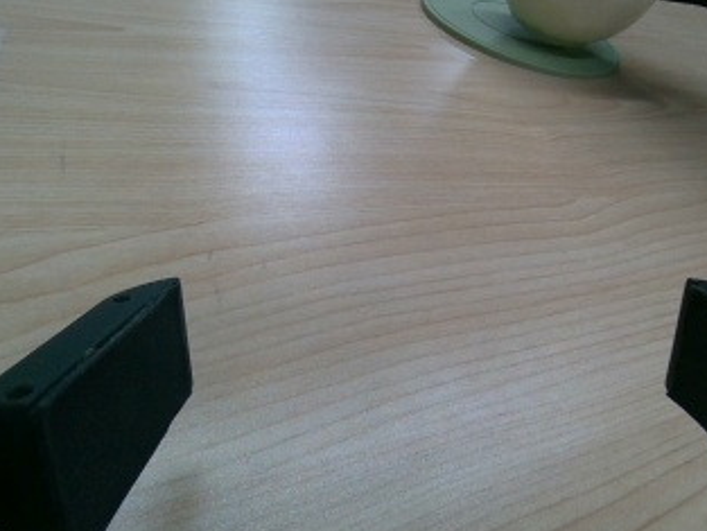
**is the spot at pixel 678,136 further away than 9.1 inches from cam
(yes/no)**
Yes.

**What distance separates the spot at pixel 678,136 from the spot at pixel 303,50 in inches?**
9.4 inches.

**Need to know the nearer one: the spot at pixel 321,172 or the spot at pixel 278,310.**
The spot at pixel 278,310.

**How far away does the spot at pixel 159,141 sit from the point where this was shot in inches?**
7.6 inches.

